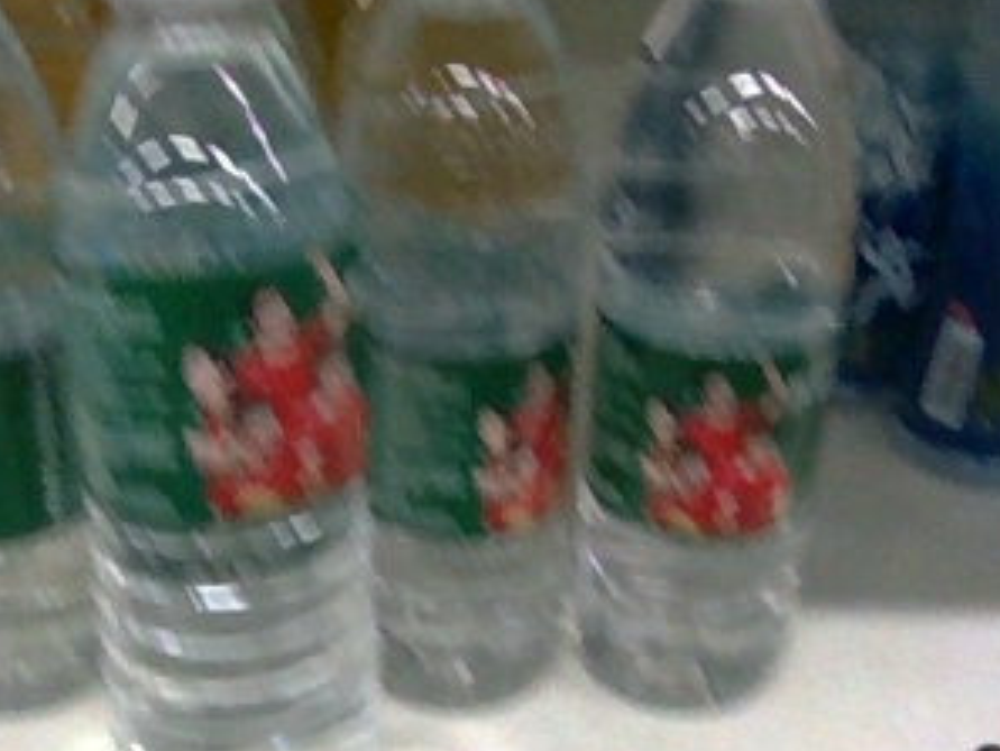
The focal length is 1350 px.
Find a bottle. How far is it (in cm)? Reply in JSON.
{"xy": [728, 207], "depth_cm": 31.6}
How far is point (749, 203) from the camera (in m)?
0.32
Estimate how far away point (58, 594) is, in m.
0.37
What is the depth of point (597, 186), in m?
0.33
